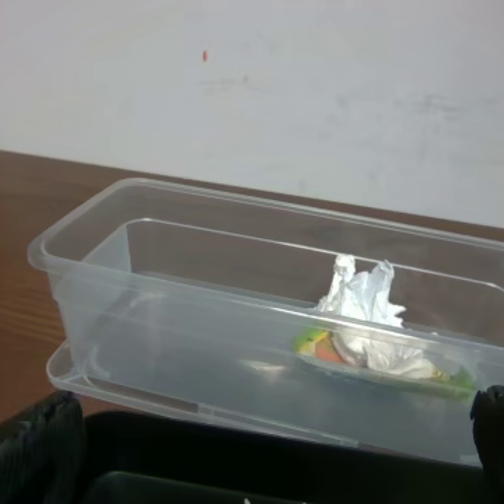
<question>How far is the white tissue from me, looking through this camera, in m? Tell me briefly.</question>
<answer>It's roughly 0.337 m from the lens.</answer>
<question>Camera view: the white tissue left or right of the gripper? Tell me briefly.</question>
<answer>My answer: right.</answer>
